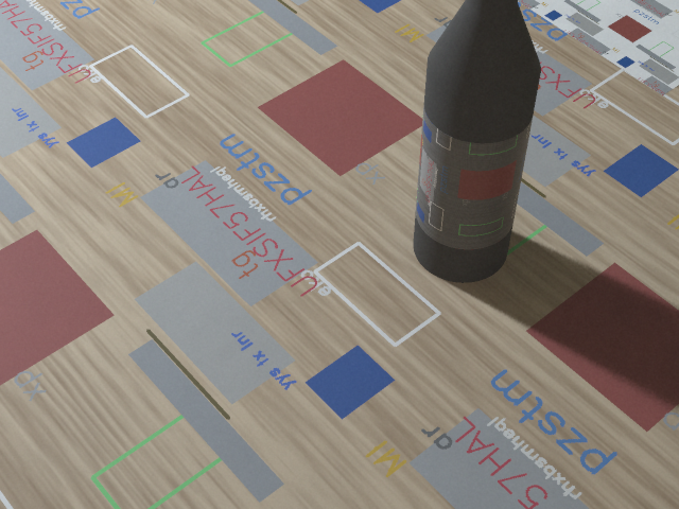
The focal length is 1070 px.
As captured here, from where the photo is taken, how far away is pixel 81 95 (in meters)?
0.97

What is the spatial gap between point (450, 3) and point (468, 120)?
0.39m

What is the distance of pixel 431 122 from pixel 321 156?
0.21m

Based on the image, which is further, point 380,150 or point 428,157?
point 380,150

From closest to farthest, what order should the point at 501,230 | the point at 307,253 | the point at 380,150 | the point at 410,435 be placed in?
1. the point at 410,435
2. the point at 501,230
3. the point at 307,253
4. the point at 380,150

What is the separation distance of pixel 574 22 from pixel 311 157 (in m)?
0.32

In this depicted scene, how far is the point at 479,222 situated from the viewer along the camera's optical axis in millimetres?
779

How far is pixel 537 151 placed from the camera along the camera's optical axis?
0.93 meters

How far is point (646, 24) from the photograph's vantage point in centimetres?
104.0

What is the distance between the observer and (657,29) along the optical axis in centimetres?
103.6

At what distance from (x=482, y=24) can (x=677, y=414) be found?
0.31 m

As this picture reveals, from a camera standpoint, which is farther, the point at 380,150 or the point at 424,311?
the point at 380,150

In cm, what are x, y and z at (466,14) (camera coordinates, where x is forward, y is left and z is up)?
(67.5, -8.0, 15.2)

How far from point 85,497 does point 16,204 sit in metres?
0.29

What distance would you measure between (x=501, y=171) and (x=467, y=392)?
16.1 cm

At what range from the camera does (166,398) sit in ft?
2.51

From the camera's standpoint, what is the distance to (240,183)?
902 millimetres

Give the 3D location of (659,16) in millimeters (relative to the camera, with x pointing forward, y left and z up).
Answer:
(1049, -314, 234)

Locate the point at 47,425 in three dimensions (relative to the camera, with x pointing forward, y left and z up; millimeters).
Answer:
(750, 205, -120)

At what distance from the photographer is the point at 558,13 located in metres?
1.05

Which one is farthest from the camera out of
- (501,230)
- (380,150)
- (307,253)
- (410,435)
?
(380,150)

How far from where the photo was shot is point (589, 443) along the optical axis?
29.14 inches
